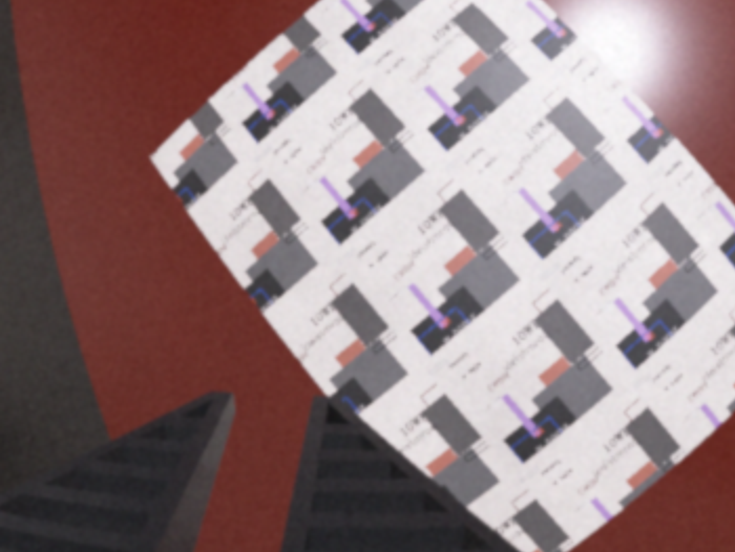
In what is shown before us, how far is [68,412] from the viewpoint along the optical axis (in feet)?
4.612

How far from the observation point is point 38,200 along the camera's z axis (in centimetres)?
143.8

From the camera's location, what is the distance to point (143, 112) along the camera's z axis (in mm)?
330

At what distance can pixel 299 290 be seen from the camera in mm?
308

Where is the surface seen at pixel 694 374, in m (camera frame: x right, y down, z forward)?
(0.154, 0.050, 0.267)

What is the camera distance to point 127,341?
328 millimetres

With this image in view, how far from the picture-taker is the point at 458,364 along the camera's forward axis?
11.45 inches

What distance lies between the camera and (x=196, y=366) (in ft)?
1.047

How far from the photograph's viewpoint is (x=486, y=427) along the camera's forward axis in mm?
288

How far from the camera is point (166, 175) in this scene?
0.325 m
